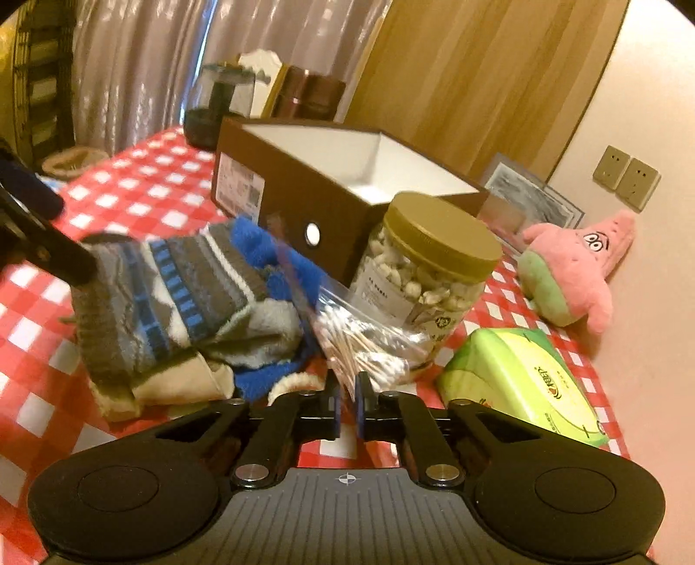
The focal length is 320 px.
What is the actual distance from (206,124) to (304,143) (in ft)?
0.64

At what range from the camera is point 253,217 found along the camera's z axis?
1.115 ft

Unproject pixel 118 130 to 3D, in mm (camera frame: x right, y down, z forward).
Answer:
(-1288, -963, 1306)

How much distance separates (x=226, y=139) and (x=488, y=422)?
0.38 metres

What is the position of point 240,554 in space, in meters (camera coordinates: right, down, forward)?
(-0.016, 0.038, 0.036)

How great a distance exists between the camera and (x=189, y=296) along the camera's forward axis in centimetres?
20.4

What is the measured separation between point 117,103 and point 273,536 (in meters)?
2.04

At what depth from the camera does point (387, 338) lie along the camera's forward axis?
0.723ft

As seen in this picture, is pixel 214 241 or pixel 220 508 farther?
pixel 214 241

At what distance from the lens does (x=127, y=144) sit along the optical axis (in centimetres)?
137.8

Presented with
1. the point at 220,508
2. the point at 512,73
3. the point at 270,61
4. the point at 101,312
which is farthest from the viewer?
the point at 270,61

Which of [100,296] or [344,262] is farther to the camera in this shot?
[344,262]

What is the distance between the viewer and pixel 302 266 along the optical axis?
291 mm

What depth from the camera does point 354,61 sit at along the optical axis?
1166 millimetres

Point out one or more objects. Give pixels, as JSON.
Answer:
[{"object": "red packet", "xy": [300, 300]}]

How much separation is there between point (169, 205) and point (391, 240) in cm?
29.8

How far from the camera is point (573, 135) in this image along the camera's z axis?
562 mm

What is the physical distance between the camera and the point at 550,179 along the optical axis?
0.64 metres
